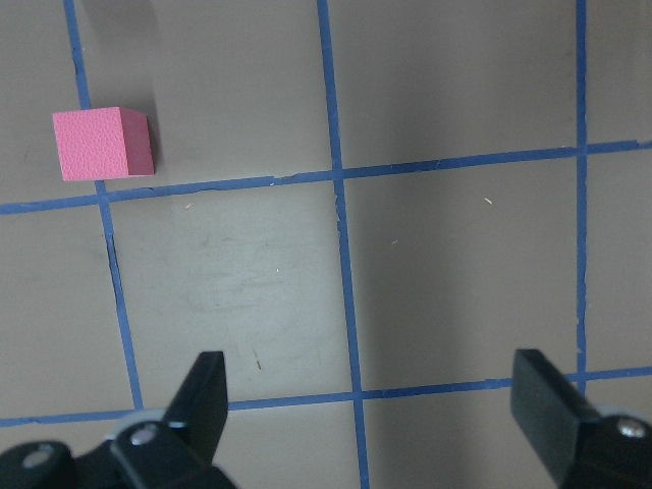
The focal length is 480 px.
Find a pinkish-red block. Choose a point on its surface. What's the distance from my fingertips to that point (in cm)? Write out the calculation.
Where the fingertips would meet: at (368, 358), depth ≈ 15.9 cm
Pinkish-red block: at (103, 143), depth ≈ 41.2 cm
Ahead = object depth - fingertip depth = 41.2 - 15.9 = 25.3 cm
Right of the fingertips ≈ -21.1 cm
Down from the fingertips ≈ -12.5 cm
Straight-line distance = sqrt(ahead^2 + right^2 + down^2) = sqrt(25.3^2 + (-21.1)^2 + (-12.5)^2) = 35.2 cm
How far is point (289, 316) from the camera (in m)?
0.50
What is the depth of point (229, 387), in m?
0.52
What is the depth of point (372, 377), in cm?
51.0
